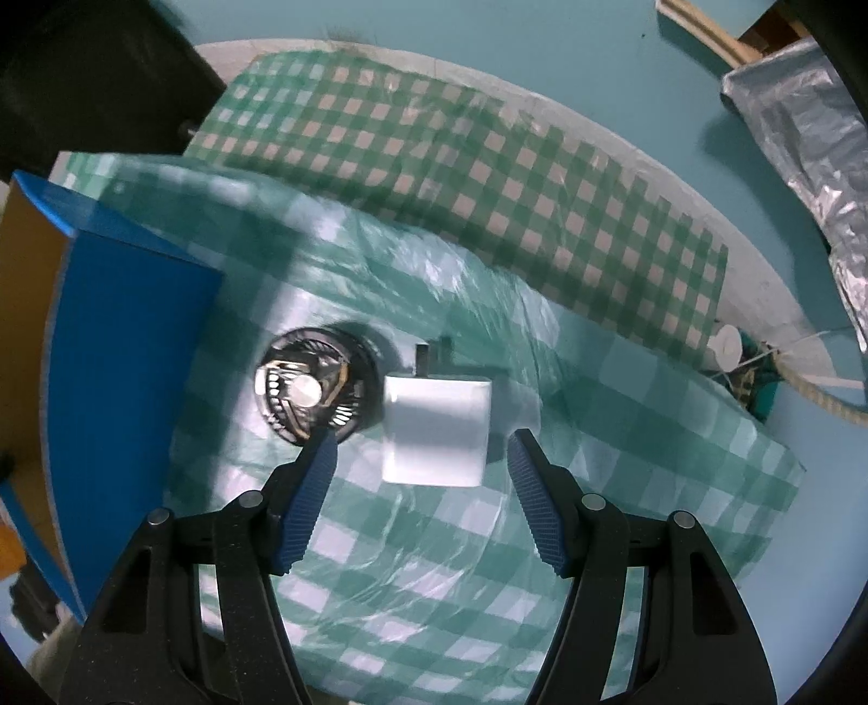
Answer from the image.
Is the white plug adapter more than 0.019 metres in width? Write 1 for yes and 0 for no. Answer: 1
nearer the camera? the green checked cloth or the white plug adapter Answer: The white plug adapter.
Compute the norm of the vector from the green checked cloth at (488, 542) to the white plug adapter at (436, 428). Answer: About 0.089 metres.
